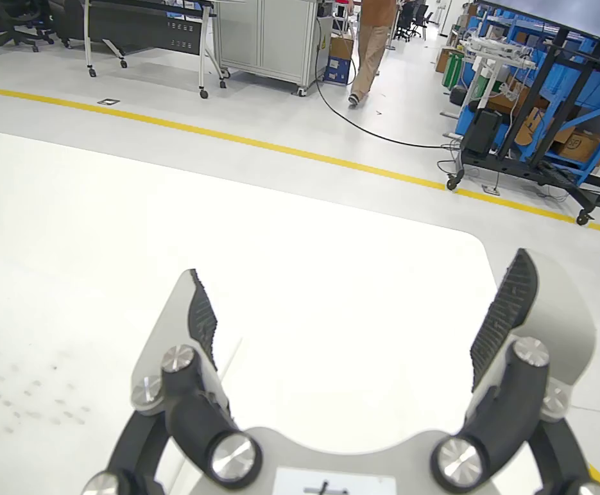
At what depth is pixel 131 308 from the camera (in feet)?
1.098

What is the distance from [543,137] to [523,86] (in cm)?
49.6

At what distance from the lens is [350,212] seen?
0.488 metres

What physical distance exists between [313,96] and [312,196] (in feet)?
5.808

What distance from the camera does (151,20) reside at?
258.1 cm

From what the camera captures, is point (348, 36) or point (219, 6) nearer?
point (219, 6)

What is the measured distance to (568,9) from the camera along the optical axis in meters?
1.346

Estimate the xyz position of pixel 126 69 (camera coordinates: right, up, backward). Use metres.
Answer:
(-1.659, 1.704, -3.038)

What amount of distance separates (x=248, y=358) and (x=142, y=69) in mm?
3670

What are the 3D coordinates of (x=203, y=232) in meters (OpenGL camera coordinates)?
(-0.125, 0.022, -0.428)

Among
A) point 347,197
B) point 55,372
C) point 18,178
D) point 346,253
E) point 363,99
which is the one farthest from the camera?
point 363,99

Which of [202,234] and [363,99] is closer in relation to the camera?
[202,234]

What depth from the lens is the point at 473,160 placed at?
2012mm

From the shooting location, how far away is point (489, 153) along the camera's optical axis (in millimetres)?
2100

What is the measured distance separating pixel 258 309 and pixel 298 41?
314.1 centimetres

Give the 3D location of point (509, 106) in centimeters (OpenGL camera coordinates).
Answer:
(174.5, 117.7, -231.1)

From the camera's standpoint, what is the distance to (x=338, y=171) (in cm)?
201.7

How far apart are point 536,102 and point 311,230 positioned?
268.9 cm

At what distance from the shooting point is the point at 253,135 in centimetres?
229.3

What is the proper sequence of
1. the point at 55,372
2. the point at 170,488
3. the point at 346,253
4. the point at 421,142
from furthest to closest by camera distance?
the point at 421,142, the point at 346,253, the point at 55,372, the point at 170,488

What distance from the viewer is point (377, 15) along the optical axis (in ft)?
8.653

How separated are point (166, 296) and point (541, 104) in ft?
9.710

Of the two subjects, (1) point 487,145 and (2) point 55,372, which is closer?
(2) point 55,372
